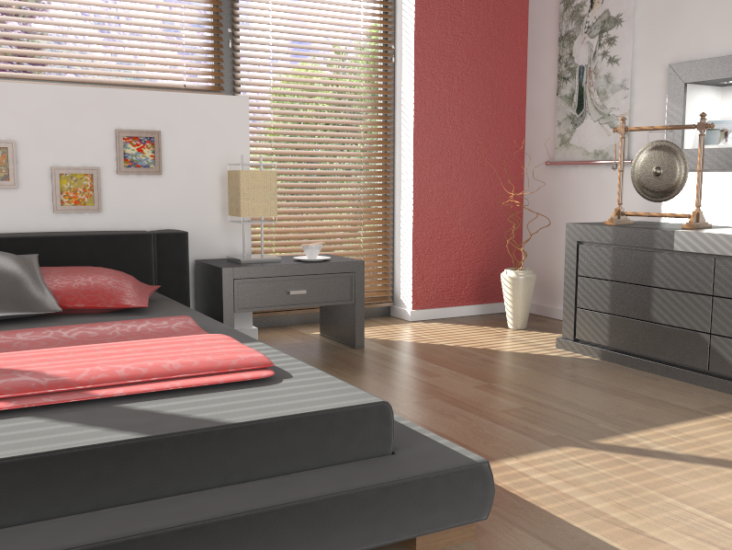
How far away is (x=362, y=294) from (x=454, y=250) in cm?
106

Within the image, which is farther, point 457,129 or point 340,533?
point 457,129

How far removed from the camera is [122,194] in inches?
148

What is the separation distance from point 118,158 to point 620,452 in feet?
8.28

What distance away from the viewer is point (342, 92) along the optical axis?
4593mm

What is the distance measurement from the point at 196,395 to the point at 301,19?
2.97 metres

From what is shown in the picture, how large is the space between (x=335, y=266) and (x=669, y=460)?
188 cm

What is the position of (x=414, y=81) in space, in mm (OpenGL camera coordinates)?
(271, 1073, -4535)

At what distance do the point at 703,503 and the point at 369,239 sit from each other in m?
2.93

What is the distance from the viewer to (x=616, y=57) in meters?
4.23

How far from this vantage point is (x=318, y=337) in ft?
13.8

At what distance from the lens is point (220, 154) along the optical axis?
3953 millimetres

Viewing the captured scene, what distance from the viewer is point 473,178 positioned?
4.79 meters

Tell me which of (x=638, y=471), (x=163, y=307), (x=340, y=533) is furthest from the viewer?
(x=163, y=307)

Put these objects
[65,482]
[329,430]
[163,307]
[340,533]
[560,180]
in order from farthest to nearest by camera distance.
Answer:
[560,180] > [163,307] > [329,430] > [340,533] > [65,482]

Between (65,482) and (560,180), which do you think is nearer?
(65,482)

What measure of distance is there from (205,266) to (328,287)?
571mm

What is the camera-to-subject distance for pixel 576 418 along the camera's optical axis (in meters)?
2.75

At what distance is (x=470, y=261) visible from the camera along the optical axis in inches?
191

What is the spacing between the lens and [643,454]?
2386mm

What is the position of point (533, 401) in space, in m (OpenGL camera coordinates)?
(0.62, -0.46, -2.97)

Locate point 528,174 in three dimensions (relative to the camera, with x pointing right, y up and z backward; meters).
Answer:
(0.99, 0.61, -4.93)

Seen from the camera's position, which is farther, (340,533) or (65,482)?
(340,533)
